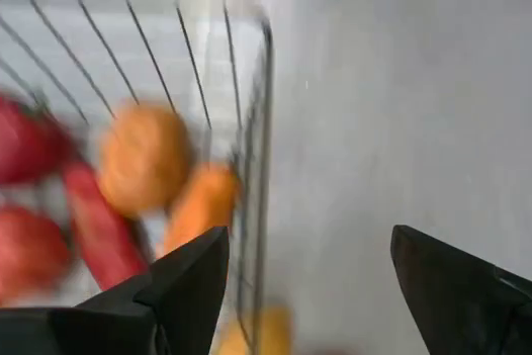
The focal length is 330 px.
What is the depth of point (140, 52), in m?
0.32
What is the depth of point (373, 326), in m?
0.28
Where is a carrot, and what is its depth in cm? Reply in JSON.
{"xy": [201, 202], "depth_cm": 25.3}
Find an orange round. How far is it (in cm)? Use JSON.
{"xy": [141, 157], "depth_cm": 24.0}
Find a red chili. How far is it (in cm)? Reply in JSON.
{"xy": [100, 228], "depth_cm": 25.3}
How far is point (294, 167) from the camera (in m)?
0.30
